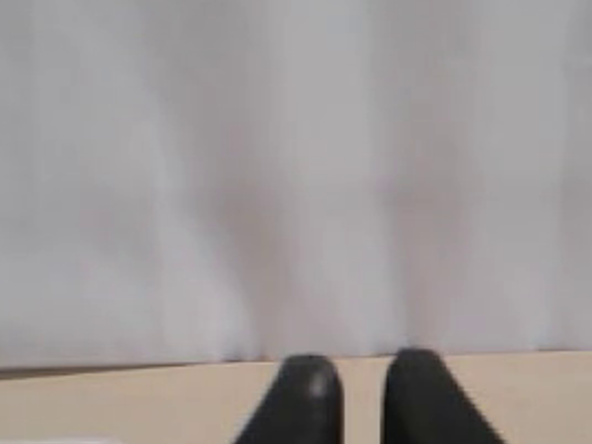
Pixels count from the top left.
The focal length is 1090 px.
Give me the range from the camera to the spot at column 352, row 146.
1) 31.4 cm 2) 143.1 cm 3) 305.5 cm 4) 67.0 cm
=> 4)
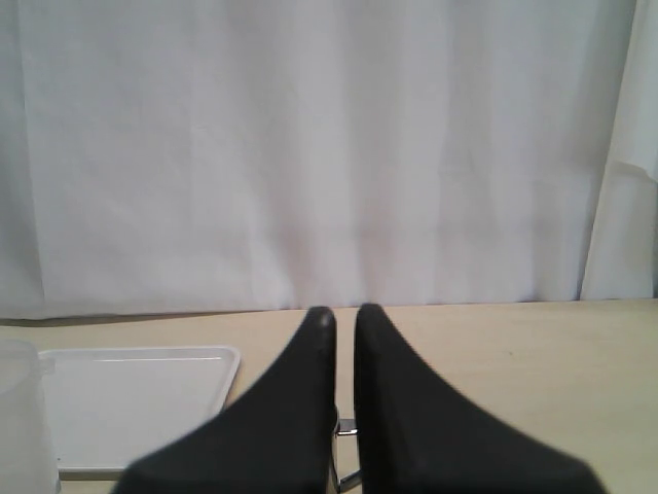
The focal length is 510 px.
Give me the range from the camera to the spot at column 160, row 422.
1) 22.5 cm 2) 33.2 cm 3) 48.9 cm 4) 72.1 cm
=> 3)
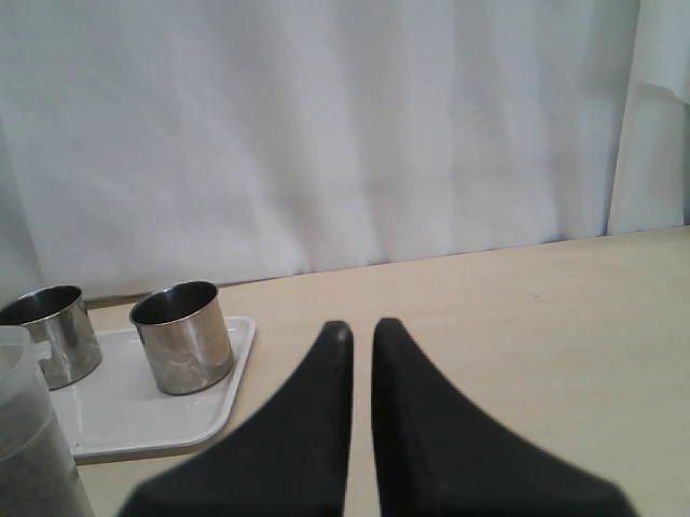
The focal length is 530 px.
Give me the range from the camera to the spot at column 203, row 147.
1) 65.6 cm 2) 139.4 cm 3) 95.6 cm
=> 1)
